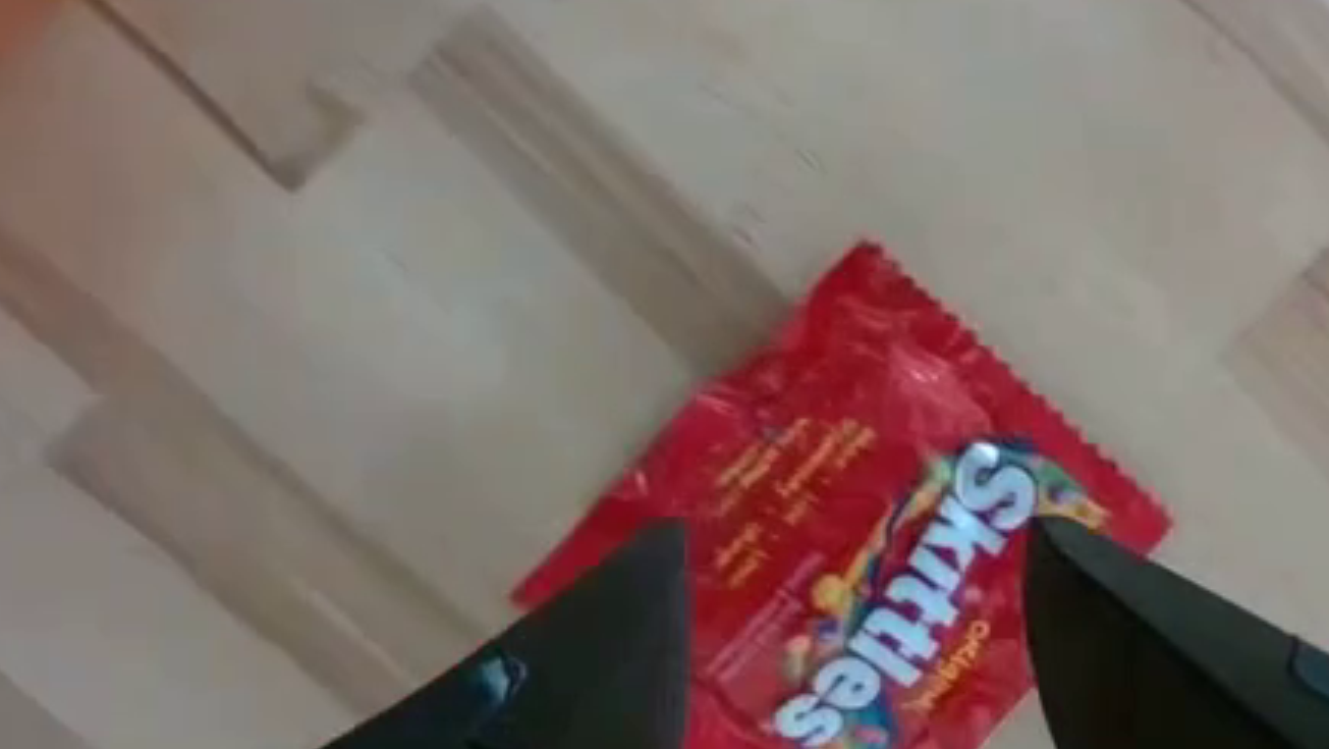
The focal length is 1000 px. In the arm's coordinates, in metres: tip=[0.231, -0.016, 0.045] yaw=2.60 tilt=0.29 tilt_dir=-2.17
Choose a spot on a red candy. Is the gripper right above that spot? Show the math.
Red candy: at (860, 466)
Spot straight below the gripper: (853, 496)
Error right in the image ≈ 0.001 m
Error up in the image ≈ 0.005 m
Image right, in the arm's axes = (cos(yaw), sin(yaw)) = (cos(2.60), sin(2.60)) = (-0.857, 0.516)
Image up, in the arm's axes = (-sin(yaw), cos(yaw)) = (-0.516, -0.857)
Move = error right × image right + error up × image up = 0.001 × (-0.857, 0.516) + 0.005 × (-0.516, -0.857) = (-0.003, -0.004) m
Target = tip + move = (0.231, -0.016) + (-0.003, -0.004) = (0.228, -0.020) m
Length of the move = √((-0.003)² + (-0.004)²) = 0.005 m
Lined up (within 0.02 m)? 0.005 < 0.02, so yes
